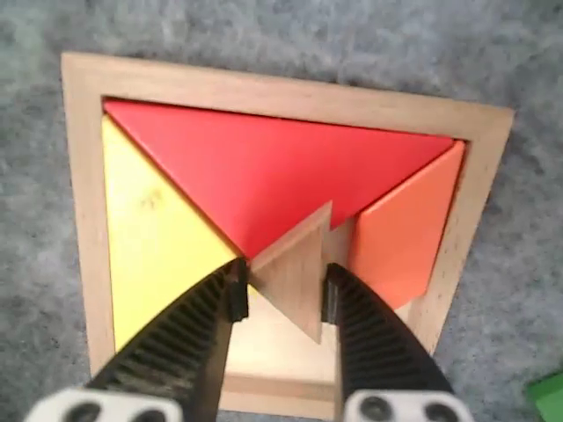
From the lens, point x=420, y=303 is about 5.3 in away.
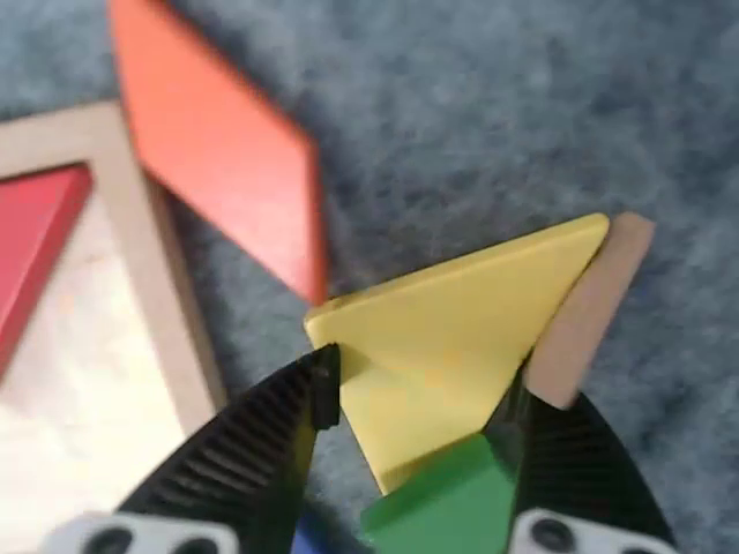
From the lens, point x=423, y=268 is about 4.6 in away.
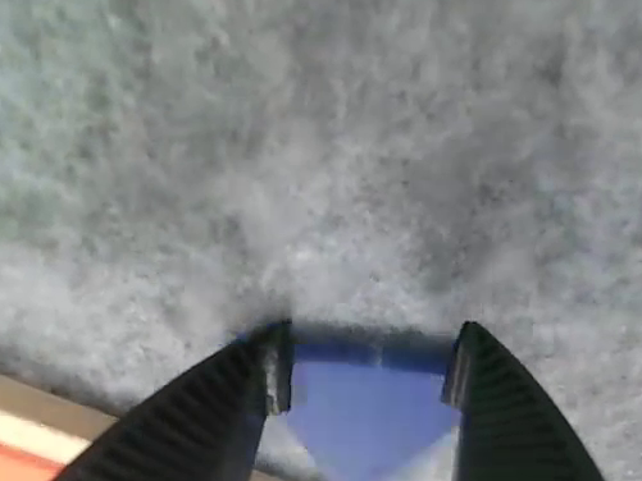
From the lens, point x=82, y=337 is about 4.7 in away.
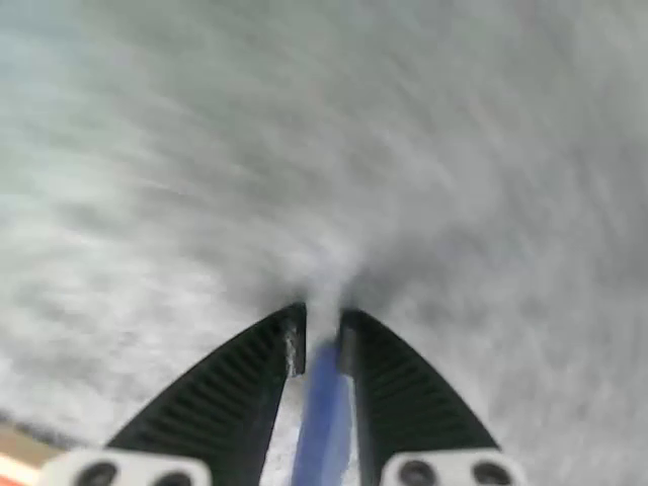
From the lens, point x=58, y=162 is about 4.1 in away.
